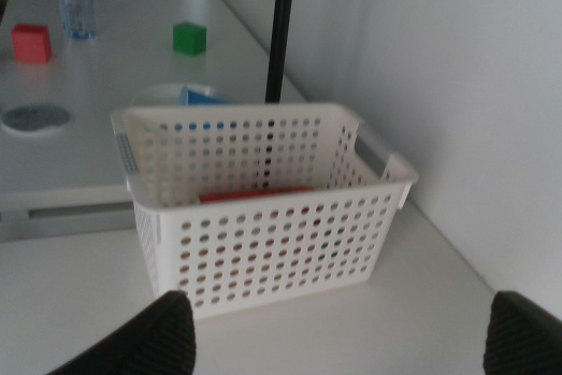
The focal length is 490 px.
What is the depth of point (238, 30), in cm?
126.7
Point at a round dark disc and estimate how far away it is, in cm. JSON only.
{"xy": [34, 116], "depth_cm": 71.2}
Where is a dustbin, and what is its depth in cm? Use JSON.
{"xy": [265, 236], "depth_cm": 44.0}
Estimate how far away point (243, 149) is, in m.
0.58
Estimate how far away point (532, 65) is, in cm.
51.1
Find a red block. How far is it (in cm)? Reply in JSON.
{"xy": [31, 42], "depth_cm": 84.2}
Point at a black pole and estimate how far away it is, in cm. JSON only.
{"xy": [279, 48], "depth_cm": 56.9}
